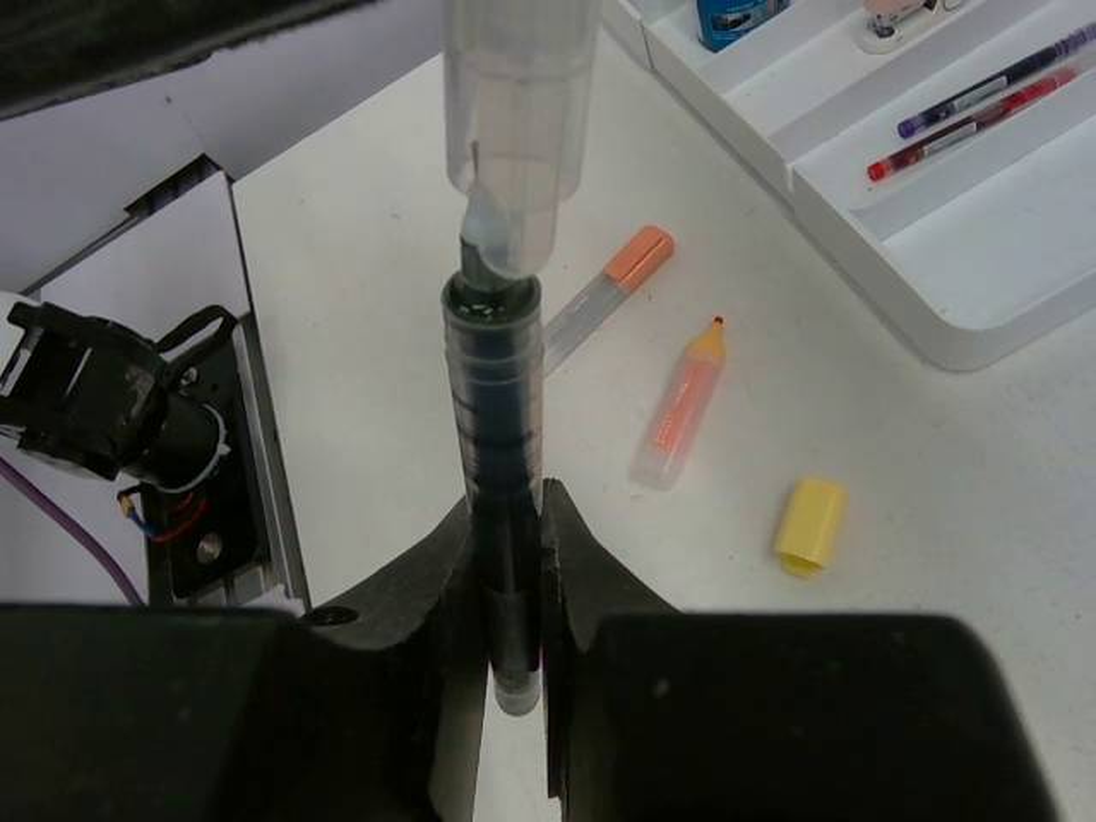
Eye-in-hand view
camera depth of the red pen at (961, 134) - 14.6 in.
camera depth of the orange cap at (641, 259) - 15.8 in.
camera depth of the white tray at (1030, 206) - 13.6 in.
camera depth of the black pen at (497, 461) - 3.2 in.
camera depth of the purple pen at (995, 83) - 14.6 in.
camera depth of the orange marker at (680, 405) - 14.1 in.
